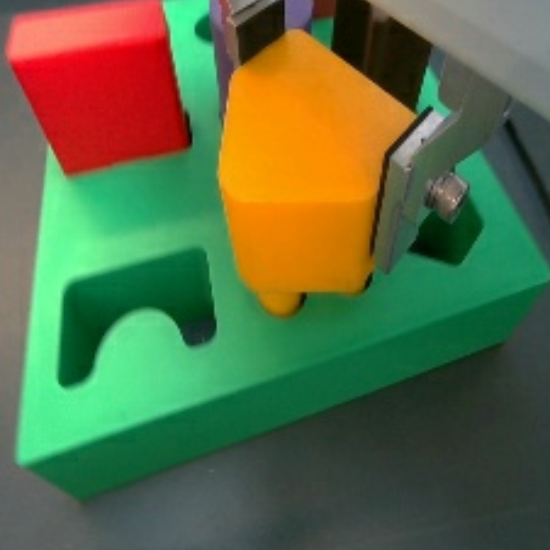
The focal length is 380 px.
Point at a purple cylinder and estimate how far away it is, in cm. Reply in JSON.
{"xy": [300, 3], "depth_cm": 17.7}
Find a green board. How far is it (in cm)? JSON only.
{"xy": [147, 354], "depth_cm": 14.8}
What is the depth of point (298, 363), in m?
0.15
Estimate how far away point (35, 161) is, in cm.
25.9
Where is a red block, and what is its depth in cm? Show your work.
Pixel: (100, 83)
Edge pixels: (28, 98), (174, 69)
Apparent size = sqrt((174 - 28)^2 + (98 - 69)^2) = 149 px
Physical size ≈ 6.1 cm
Distance = focal length * physical size / apparent size = 380 * 6.1 / 149 = 15.6 cm
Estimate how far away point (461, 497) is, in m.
0.17
